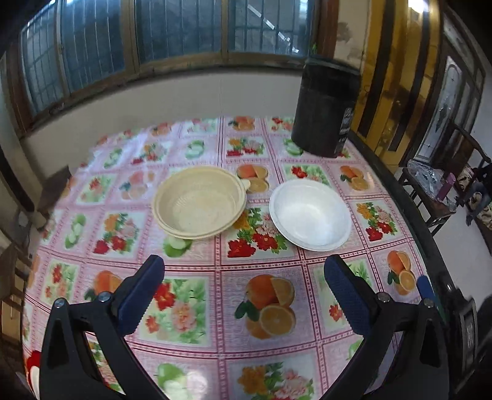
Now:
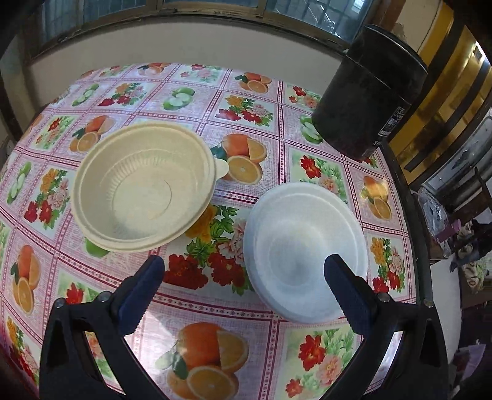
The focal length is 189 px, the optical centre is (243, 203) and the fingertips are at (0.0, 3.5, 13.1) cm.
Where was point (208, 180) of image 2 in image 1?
[242, 192]
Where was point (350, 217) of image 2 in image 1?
[332, 193]
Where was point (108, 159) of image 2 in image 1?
[170, 196]
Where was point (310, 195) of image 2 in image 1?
[301, 186]
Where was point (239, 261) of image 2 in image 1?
[271, 235]
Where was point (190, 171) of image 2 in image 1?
[225, 192]
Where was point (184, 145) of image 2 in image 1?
[217, 178]
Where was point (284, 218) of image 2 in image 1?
[290, 205]
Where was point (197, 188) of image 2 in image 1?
[235, 201]
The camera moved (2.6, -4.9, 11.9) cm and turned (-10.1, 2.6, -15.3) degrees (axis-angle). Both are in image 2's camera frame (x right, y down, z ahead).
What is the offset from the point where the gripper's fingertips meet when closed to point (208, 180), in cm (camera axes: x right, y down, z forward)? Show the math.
Match in image 1: (242, 192)
Lens distortion: small
Without the rotation = (242, 192) rotated by (10.1, -2.6, 15.3) degrees = (241, 157)
Disparity in x = 241 − 208 = 33 px
Pixels from centre = 241 − 243 = -2 px
Depth = (focal length × move right − pixels from centre × move ahead) / disparity = (189 × 2.6 − (-2) × 11.9) / 33 = (491.4 − (-23.8)) / 33 = 515.2 / 33 = 15.6 cm
Right of the camera = (x − centre x) × depth / focal length = (208 − 243) × 15.6 / 189 = -2.9 cm
Down from the camera = (y − centre y) × depth / focal length = (180 − 203) × 15.6 / 189 = -1.9 cm
Offset = (right, down, depth) − fingertips = (-2.9, -1.9, 15.6) − (0.0, 3.5, 13.1) = (-2.9, -5.4, 2.5) cm
Between the fingers? no
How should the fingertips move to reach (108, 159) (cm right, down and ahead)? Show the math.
Match in image 1: (170, 196)
Lens distortion: too large to triangulate
Depth by eye ≈ 16.5 cm
Right of the camera ≈ -14.8 cm
Down from the camera ≈ -4.7 cm
Offset = (right, down, depth) − fingertips = (-14.8, -4.7, 16.5) − (0.0, 3.5, 13.1) = (-14.8, -8.2, 3.4) cm
Between the fingers? no
